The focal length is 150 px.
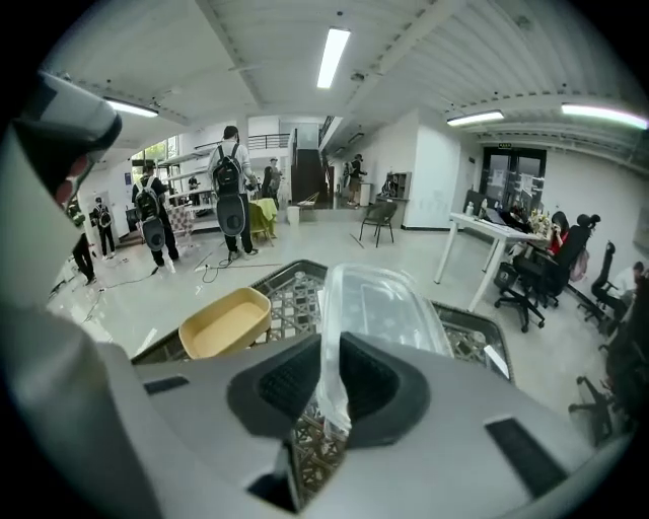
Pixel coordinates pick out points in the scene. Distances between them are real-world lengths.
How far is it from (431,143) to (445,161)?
0.59 meters

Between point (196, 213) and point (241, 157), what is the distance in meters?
3.33

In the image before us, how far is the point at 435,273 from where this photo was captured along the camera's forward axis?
5.510ft

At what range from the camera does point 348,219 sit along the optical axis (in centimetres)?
405.2

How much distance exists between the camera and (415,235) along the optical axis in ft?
9.96

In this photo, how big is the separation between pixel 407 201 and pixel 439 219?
3.708 ft

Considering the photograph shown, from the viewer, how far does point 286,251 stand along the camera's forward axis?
214.6 centimetres

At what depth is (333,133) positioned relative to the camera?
4.10 metres

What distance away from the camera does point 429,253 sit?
7.228ft

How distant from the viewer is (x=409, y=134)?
2.67m

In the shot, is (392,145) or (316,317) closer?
(316,317)

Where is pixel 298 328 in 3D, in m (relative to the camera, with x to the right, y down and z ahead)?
(-0.064, 0.143, 0.283)

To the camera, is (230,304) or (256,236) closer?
(230,304)

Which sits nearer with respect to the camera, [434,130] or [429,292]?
[429,292]

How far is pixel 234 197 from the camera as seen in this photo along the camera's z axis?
1522mm

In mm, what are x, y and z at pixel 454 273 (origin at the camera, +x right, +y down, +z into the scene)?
(1607, 212, 1661)

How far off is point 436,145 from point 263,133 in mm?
7535

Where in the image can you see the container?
(383, 303)
